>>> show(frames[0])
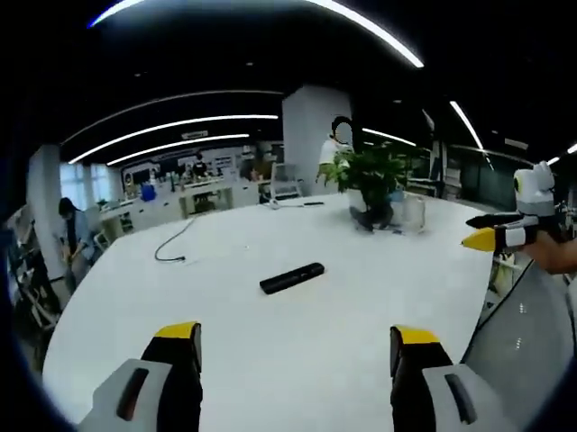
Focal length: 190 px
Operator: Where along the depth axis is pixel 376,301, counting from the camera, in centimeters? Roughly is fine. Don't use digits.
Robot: thirty-two centimetres
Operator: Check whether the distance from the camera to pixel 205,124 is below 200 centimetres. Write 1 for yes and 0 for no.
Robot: 0
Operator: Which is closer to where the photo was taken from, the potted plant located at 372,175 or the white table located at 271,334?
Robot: the white table
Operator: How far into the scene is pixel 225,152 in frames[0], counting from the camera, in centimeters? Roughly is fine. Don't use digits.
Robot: three hundred eighty centimetres
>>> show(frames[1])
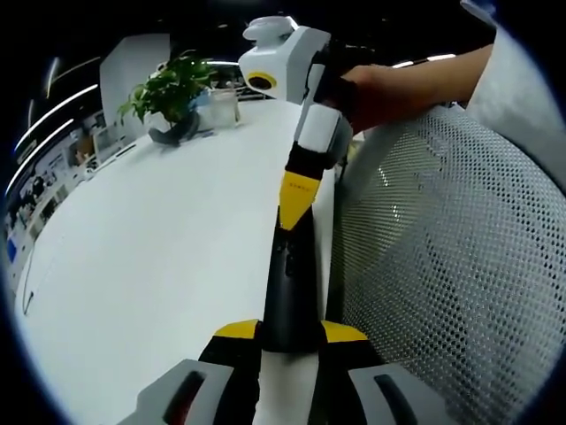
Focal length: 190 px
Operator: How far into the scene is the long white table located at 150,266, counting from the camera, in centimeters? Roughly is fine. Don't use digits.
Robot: fifteen centimetres
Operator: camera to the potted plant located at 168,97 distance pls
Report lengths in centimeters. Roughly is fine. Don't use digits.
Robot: thirty-nine centimetres
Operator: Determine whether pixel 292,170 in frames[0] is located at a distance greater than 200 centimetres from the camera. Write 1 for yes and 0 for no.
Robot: 1
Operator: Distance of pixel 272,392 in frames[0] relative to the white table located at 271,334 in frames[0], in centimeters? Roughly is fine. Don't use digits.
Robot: ten centimetres
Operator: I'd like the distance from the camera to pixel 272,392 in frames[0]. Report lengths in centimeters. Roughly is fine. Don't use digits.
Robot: seventeen centimetres
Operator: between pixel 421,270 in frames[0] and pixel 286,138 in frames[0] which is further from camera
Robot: pixel 286,138 in frames[0]
